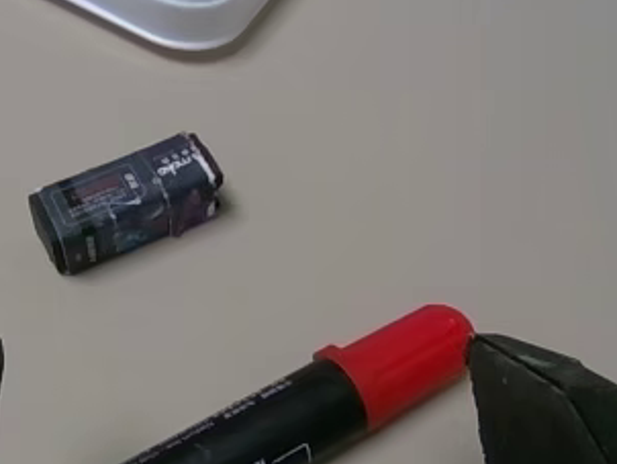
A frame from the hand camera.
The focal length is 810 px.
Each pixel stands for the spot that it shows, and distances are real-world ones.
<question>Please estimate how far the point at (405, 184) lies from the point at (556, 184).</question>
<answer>38 mm</answer>
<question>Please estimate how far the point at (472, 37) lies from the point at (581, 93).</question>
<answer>32 mm</answer>
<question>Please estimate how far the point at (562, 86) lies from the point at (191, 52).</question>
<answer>100 mm</answer>
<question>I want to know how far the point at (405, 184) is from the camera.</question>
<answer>208 mm</answer>
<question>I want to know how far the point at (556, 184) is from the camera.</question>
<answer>216 mm</answer>
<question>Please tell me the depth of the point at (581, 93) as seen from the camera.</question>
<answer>233 mm</answer>
